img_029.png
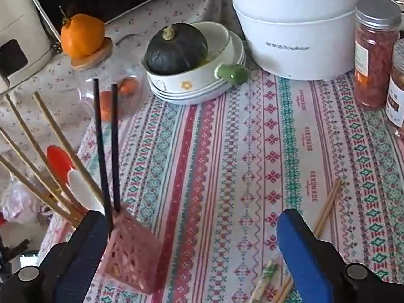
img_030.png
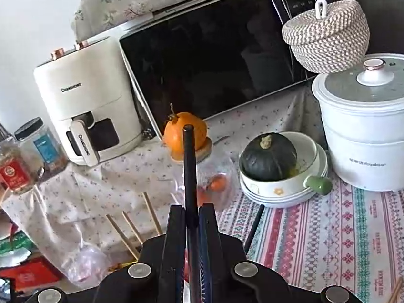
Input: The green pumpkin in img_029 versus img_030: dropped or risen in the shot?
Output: Risen.
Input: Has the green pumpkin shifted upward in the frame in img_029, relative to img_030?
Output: Yes.
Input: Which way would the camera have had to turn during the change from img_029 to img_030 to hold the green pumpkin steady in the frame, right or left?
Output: Right.
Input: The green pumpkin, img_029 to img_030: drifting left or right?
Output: Right.
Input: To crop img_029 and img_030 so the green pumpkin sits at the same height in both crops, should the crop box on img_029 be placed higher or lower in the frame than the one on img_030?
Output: Higher.
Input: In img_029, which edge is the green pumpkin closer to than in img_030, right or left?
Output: Left.
